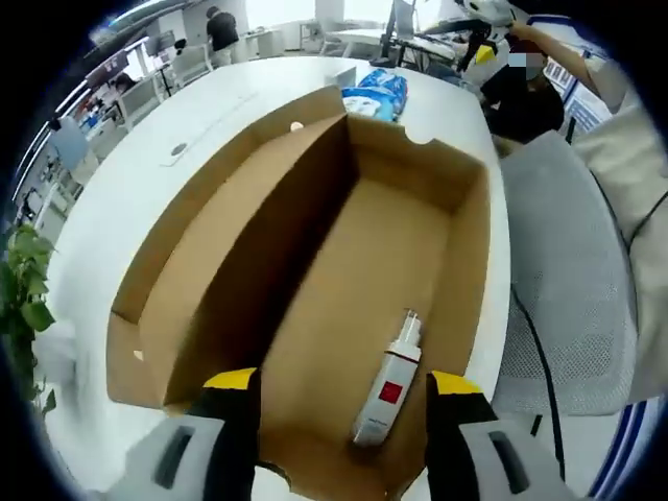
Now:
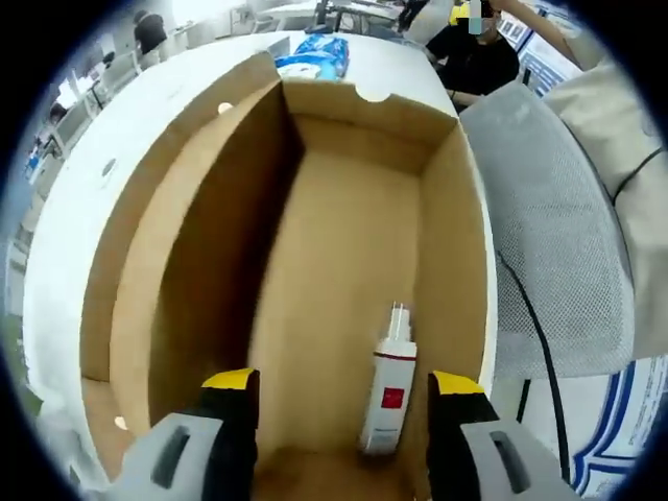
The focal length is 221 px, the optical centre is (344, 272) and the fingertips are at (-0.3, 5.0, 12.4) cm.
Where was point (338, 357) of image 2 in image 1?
[353, 351]
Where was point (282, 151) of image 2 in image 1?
[339, 175]
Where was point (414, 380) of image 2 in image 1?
[414, 381]
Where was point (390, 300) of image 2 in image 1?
[406, 308]
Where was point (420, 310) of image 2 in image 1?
[430, 324]
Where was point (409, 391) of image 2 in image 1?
[407, 389]
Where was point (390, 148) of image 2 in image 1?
[430, 185]
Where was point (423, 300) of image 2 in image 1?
[434, 315]
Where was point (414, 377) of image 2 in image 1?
[414, 378]
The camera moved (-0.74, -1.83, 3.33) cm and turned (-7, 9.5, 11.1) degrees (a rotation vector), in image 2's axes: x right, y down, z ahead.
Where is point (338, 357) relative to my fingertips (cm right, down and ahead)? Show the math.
Match in image 1: (353, 351)
Lens distortion: small
Corrected for the turn = (353, 351) rotated by (7, -9.5, -11.1) degrees = (329, 322)
Shift in y = 322 − 357 = -35 px
Pixels from centre = 322 − 272 = 50 px
Depth = (focal length × move down − pixels from centre × move ahead) ÷ shift = (221 × (-1.83) − 50 × 3.33) ÷ (-35) = (-404.43 − 166.5) ÷ (-35) = -570.93 ÷ (-35) = 16.3 cm
Right of the camera ≈ -0.4 cm
Down from the camera ≈ 6.6 cm
Offset = (right, down, depth) − fingertips = (-0.4, 6.6, 16.3) − (-0.3, 5.0, 12.4) = (-0.1, 1.6, 3.9) cm
Would closing now pinch that exact spot? no
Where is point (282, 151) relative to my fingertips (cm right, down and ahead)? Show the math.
Match in image 1: (339, 175)
Lens distortion: too large to triangulate
Depth by eye ≈ 17.6 cm
Right of the camera ≈ -5.7 cm
Down from the camera ≈ -11.1 cm
Offset = (right, down, depth) − fingertips = (-5.7, -11.1, 17.6) − (-0.3, 5.0, 12.4) = (-5.4, -16.1, 5.2) cm
Would closing now pinch that exact spot? no
